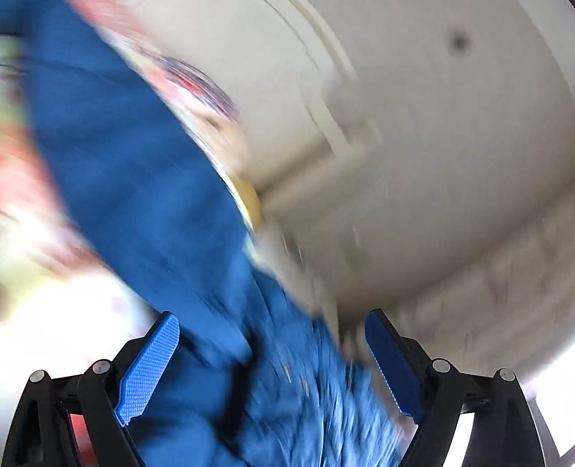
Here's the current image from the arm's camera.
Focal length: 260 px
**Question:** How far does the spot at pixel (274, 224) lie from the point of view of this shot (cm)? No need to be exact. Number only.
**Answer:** 103

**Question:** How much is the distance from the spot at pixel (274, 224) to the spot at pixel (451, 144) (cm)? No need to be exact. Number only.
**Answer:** 88

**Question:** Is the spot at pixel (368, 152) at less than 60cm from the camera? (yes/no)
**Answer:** no

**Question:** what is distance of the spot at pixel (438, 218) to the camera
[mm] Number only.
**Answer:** 1048

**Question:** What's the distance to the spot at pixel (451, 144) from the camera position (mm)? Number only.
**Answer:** 936

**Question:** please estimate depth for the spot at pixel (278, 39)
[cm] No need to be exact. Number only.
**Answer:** 86

